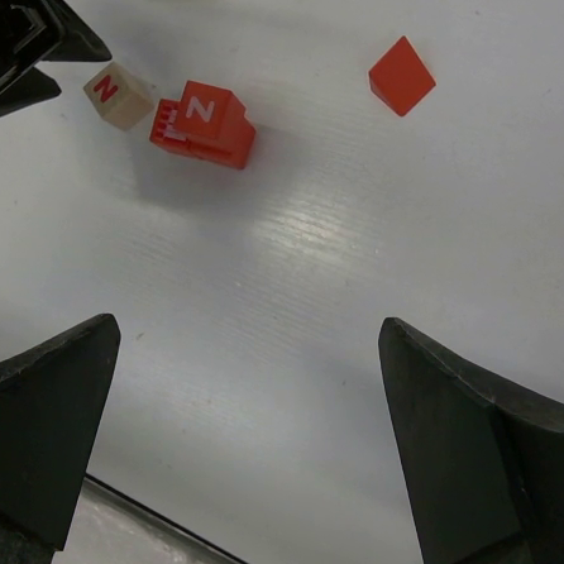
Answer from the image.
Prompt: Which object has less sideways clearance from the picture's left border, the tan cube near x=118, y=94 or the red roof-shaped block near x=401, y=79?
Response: The tan cube

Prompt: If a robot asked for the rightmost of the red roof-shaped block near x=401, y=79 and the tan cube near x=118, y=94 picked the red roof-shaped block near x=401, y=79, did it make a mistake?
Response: No

